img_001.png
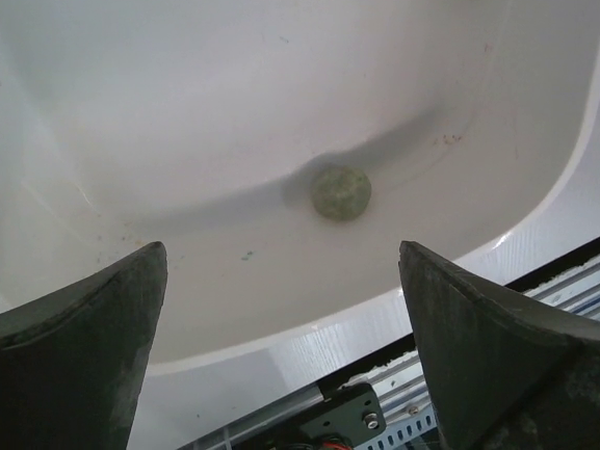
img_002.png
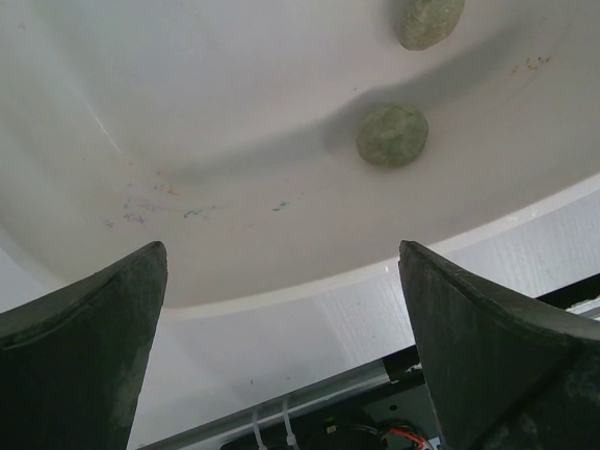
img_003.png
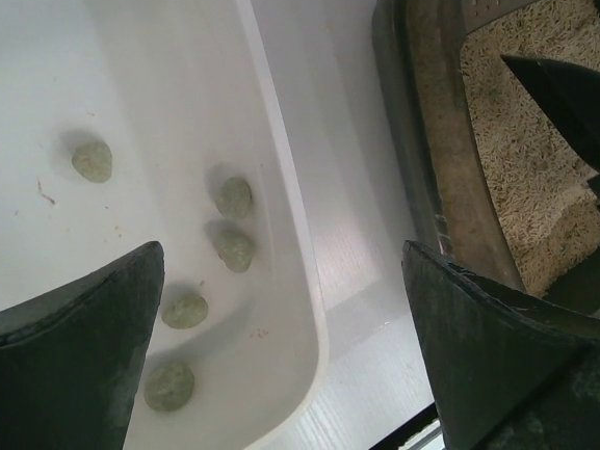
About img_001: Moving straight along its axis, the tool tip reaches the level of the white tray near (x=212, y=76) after 4.0 inches.
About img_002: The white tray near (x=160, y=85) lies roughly 4.4 inches from the fingertips.
